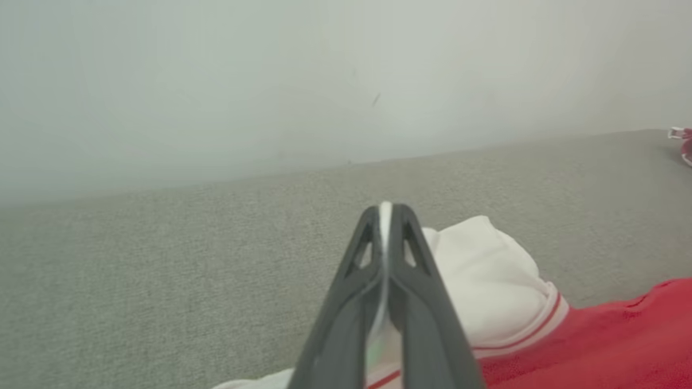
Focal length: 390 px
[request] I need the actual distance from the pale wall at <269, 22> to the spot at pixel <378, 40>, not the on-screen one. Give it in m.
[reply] Around 0.124 m.
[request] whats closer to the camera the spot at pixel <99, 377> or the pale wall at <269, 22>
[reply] The spot at pixel <99, 377>.
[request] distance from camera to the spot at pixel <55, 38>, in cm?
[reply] Around 35.3 cm.
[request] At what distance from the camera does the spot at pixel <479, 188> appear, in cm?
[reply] Around 32.3 cm.
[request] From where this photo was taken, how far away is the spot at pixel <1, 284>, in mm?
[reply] Around 217 mm.
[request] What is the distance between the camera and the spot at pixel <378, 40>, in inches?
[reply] Around 17.7 in.
